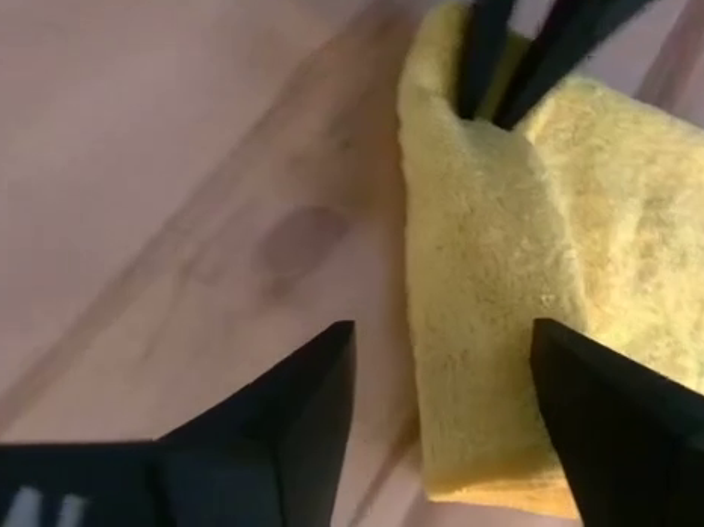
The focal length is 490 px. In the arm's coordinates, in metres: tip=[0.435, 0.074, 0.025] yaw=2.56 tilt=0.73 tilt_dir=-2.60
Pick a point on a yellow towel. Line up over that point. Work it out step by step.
Yellow towel: at (600, 219)
Spot straight below the gripper: (427, 345)
Offset right in the picture ≈ 0.066 m
Offset up in the picture ≈ 0.045 m
Picture right, in the arm's axes = (cos(yaw), sin(yaw)) = (cos(2.56), sin(2.56)) = (-0.836, 0.549)
Picture up, in the arm's axes = (-sin(yaw), cos(yaw)) = (-0.549, -0.836)
Move = offset right × picture right + offset up × picture up = 0.066 × (-0.836, 0.549) + 0.045 × (-0.549, -0.836) = (-0.080, -0.001) m
New position = tip + move = (0.435, 0.074) + (-0.080, -0.001) = (0.355, 0.073) m
Length of the move = √((-0.080)² + (-0.001)²) = 0.080 m
Already lined up (within 0.02 m)? 0.080 ≥ 0.02, so no
